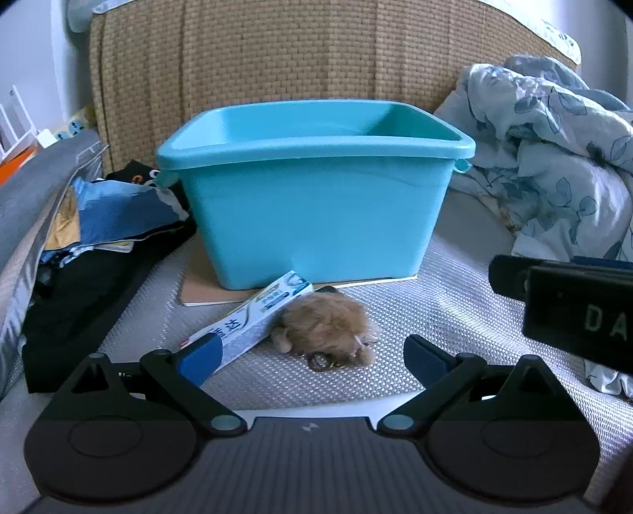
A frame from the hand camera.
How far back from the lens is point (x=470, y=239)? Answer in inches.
13.7
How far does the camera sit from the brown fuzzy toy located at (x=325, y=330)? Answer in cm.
20.9
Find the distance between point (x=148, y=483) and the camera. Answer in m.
0.036
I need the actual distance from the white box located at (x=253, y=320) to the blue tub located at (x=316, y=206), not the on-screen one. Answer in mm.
102
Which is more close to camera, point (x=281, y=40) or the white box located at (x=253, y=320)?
white box located at (x=253, y=320)
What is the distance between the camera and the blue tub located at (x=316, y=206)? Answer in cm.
22.8
